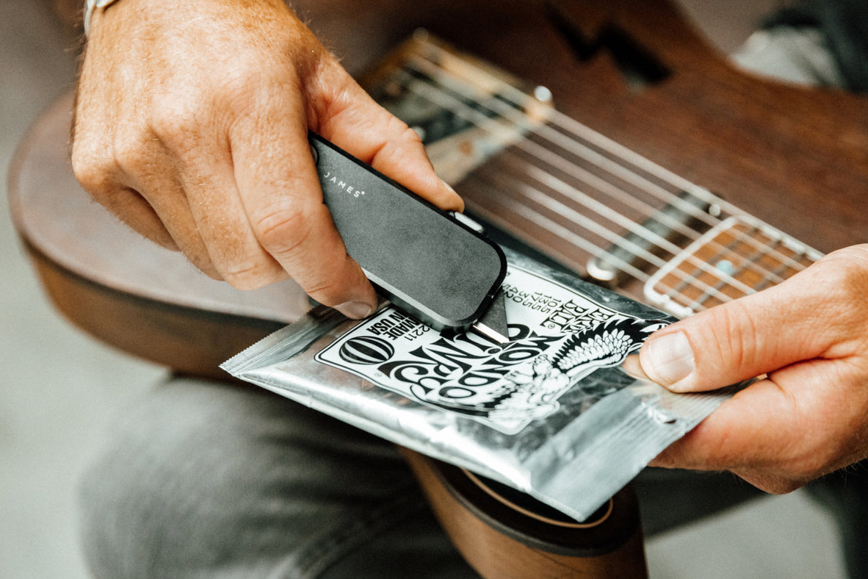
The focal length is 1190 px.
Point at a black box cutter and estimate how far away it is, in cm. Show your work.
Location: (414, 247)
Edges: (308, 139), (507, 337)
Size in the image = sqrt((507 - 308)^2 + (337 - 139)^2) = 281 px
True size: about 7.5 cm
Distance = focal length * true size / size in the image = 1190 * 7.5 / 281 = 31.8 cm
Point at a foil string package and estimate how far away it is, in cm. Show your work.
Location: (492, 386)
Edges: (228, 360), (712, 408)
Size in the image = sqrt((712 - 228)^2 + (408 - 360)^2) = 486 px
True size: about 12.1 cm
Distance = focal length * true size / size in the image = 1190 * 12.1 / 486 = 29.6 cm
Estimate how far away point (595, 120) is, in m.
0.439
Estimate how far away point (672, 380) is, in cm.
29.0
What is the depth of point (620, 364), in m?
0.297
